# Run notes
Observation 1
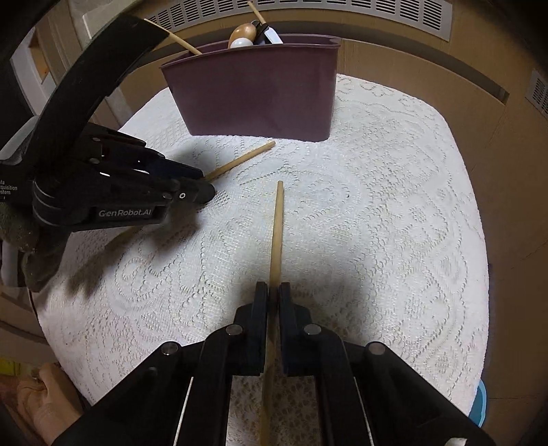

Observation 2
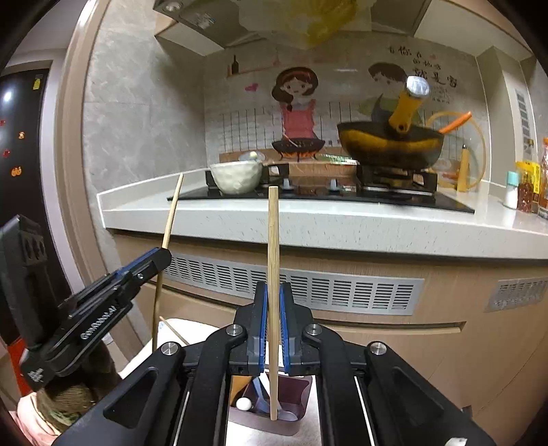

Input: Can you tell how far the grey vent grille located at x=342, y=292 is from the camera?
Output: 0.337 m
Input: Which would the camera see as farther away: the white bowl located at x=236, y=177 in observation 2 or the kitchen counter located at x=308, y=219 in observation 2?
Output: The white bowl
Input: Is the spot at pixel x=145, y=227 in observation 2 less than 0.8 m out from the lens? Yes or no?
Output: Yes
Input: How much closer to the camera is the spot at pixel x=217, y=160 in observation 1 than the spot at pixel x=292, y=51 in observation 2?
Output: 0.449 m
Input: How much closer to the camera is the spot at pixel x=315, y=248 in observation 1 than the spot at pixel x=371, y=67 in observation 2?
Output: 0.437 m
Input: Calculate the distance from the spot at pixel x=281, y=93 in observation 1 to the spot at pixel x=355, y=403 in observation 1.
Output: 0.215 m
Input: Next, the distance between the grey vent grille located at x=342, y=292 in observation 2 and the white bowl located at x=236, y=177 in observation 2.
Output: 0.296 m
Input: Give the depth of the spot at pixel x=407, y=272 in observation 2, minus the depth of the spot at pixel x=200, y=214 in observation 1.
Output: 0.116 m
